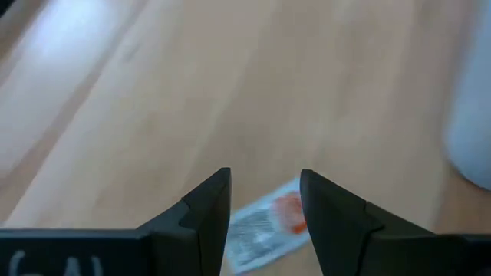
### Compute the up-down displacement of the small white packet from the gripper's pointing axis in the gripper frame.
Down by 0.043 metres

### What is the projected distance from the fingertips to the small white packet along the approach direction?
0.018 metres

